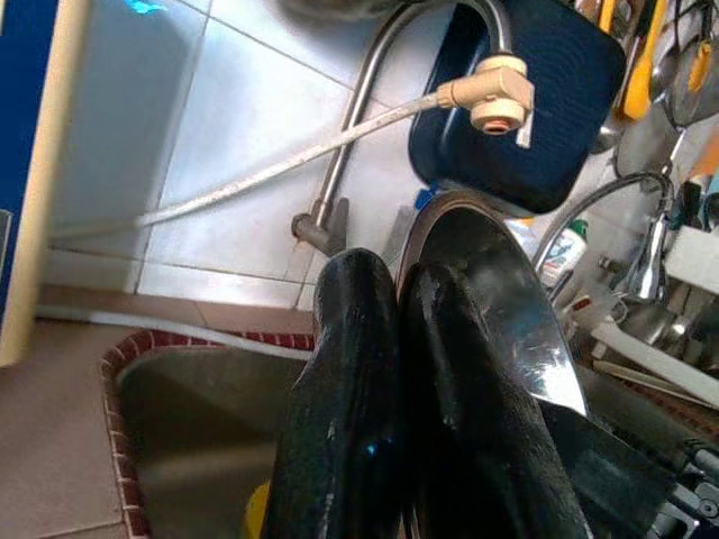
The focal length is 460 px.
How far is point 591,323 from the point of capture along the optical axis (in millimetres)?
841

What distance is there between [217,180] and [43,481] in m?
0.289

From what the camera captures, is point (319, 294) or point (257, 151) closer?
point (319, 294)

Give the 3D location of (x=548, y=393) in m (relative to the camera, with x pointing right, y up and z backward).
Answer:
(0.090, -0.060, -0.219)

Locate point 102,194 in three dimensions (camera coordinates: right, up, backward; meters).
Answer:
(-0.222, 0.063, -0.384)

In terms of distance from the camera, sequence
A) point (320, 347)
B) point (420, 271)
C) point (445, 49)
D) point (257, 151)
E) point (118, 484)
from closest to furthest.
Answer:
point (320, 347) → point (420, 271) → point (118, 484) → point (257, 151) → point (445, 49)

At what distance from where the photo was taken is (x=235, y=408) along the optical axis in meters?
0.446

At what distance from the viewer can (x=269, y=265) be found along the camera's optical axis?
0.508 m

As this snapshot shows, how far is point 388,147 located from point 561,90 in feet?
0.710

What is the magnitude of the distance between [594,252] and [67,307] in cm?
88.1

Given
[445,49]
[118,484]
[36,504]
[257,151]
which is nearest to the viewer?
[36,504]

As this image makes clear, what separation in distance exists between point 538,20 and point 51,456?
0.572m

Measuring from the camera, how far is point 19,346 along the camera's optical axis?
10.03 inches

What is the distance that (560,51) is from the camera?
517 millimetres

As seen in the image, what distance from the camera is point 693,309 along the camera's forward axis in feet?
2.553

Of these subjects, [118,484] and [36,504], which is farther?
[118,484]

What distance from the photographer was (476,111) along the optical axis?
14.47 inches

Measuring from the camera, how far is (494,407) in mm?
60

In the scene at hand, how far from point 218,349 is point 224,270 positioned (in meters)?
0.096

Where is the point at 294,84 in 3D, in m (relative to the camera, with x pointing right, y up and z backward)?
(-0.069, 0.185, -0.453)

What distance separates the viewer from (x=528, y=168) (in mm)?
568

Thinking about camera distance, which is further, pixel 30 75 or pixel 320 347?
pixel 30 75

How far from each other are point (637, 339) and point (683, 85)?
1.459 feet
